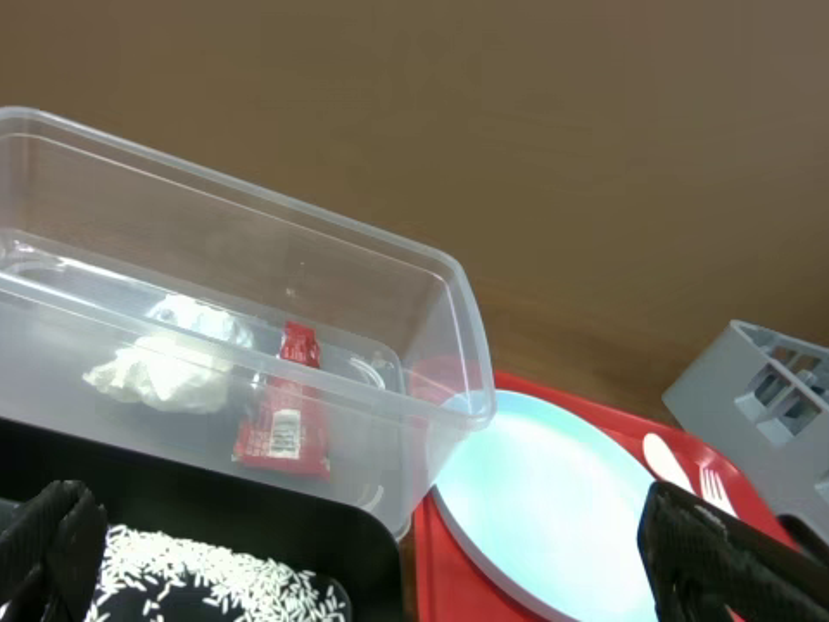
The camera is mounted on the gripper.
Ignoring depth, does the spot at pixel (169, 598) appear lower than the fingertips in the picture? Yes.
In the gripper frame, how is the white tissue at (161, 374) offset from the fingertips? 9.1 cm left, 5.8 cm down, 13.5 cm forward.
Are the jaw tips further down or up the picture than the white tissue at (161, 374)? Down.
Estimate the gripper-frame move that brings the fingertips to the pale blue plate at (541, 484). 11.4 cm right, 20.0 cm down, 21.9 cm forward.
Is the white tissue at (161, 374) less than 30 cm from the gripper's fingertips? Yes.
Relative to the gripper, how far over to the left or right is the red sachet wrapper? 4.2 cm left.
